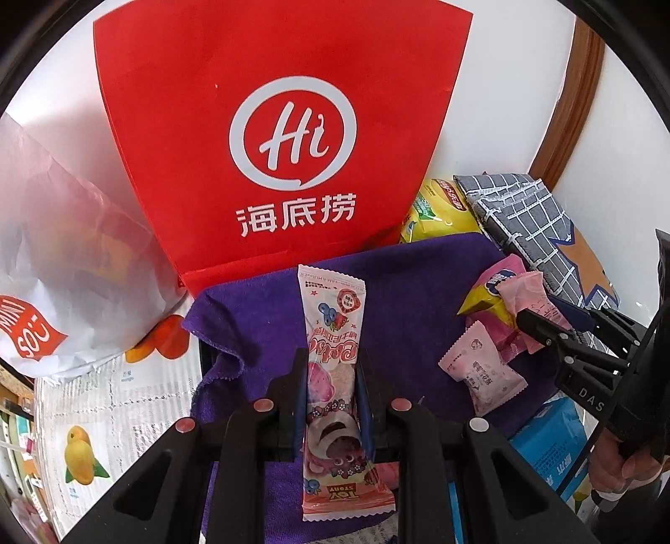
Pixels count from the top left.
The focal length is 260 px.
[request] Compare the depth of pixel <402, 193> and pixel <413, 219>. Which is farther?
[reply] Pixel <413, 219>.
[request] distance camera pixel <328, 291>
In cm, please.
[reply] 11.8 cm.
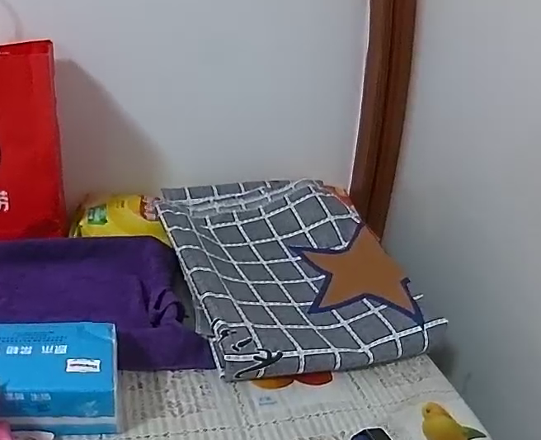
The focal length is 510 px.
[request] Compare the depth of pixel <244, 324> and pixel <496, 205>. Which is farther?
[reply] Pixel <496, 205>.
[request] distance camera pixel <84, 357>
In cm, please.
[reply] 36.1 cm.
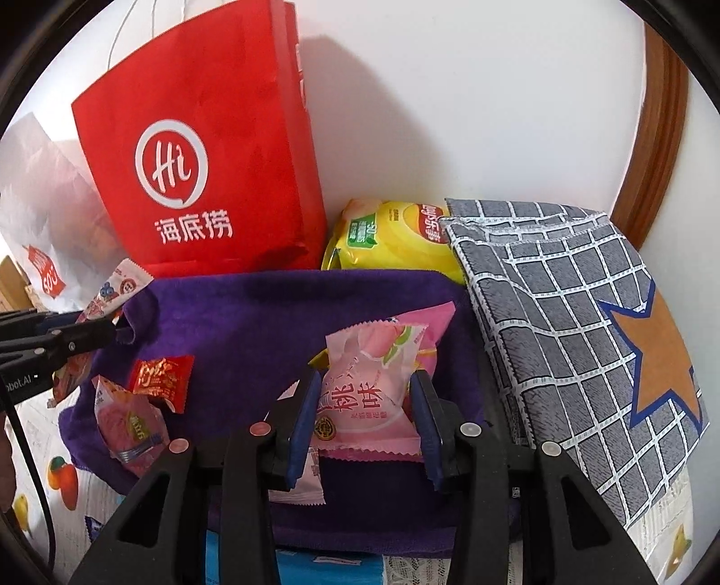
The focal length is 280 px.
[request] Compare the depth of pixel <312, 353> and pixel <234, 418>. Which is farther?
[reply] Pixel <312, 353>.
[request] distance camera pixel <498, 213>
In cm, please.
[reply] 25.7 cm.
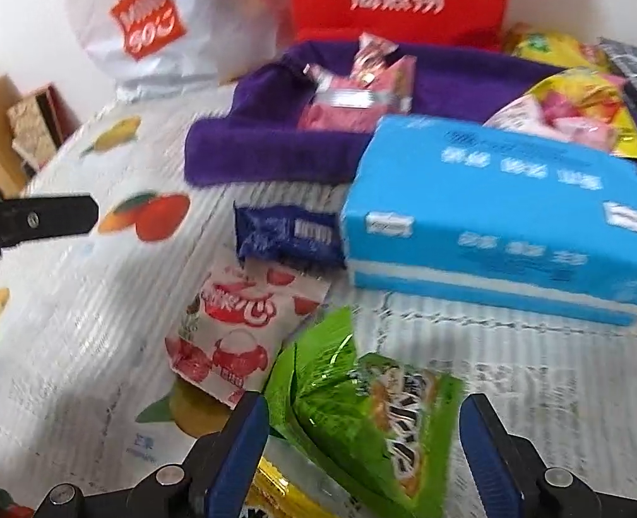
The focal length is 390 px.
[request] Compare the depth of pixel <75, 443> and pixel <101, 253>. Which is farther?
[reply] Pixel <101, 253>.
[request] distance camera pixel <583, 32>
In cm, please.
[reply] 35.5 cm.
